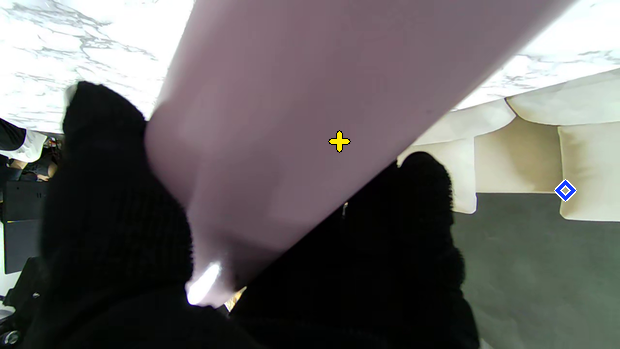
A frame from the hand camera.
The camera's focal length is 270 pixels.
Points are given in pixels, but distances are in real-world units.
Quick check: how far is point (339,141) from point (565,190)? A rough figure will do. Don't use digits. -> Five hundred thirty-one millimetres.
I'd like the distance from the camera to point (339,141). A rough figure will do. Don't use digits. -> Sixty-six millimetres.
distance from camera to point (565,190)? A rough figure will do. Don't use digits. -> Four hundred eleven millimetres.
